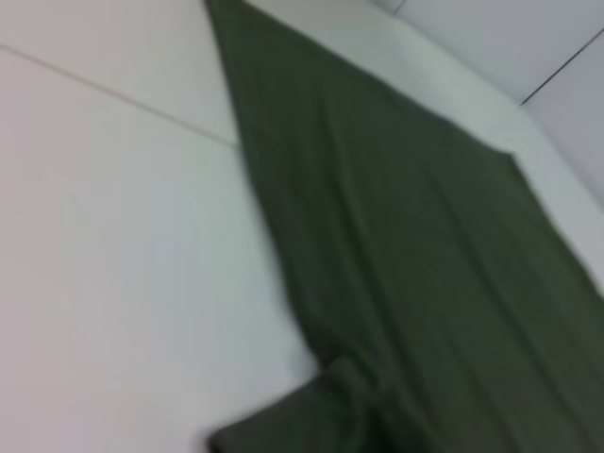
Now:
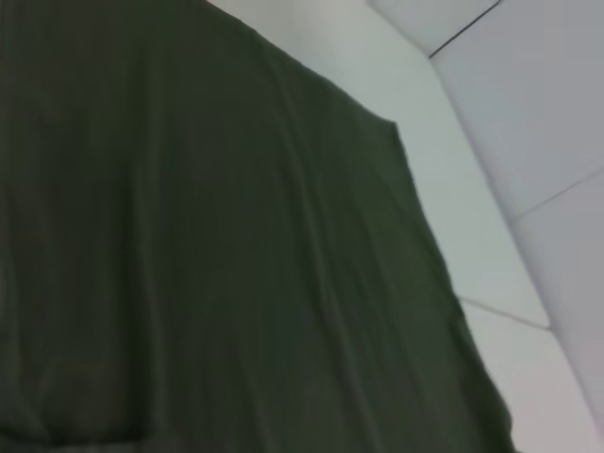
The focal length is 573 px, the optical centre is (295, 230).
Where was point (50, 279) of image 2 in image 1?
[309, 248]
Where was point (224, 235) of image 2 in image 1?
[408, 231]
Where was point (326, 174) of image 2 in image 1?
[468, 191]
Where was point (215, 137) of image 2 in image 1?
[382, 158]
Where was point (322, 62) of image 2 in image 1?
[439, 106]
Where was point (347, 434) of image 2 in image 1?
[545, 398]
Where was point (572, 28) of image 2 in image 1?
out of view
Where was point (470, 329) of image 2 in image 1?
out of view
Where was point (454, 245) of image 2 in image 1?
[587, 261]
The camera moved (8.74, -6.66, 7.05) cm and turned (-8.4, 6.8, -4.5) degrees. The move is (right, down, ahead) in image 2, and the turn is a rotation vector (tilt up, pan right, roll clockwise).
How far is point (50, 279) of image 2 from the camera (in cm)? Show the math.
Match in image 1: (309, 248)
Lens distortion: small
With the camera's turn undone = (309, 248) rotated by (8.4, -6.8, 4.5) degrees = (243, 162)
Shift in x = 243 - 50 = 193 px
Pixels from centre = 243 - 295 = -52 px
Depth = (focal length * move right - pixels from centre * move ahead) / shift = (573 * 8.74 - (-52) * 7.05) / 193 = (5008.02 - (-366.6)) / 193 = 5374.62 / 193 = 27.8 cm
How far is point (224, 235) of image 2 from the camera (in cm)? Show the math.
Match in image 1: (408, 231)
Lens distortion: small
With the camera's turn undone = (408, 231) rotated by (8.4, -6.8, 4.5) degrees = (342, 153)
Shift in x = 342 - 224 = 118 px
Pixels from centre = 342 - 295 = 47 px
Depth = (focal length * move right - pixels from centre * move ahead) / shift = (573 * 8.74 - 47 * 7.05) / 118 = (5008.02 - 331.35) / 118 = 4676.67 / 118 = 39.6 cm
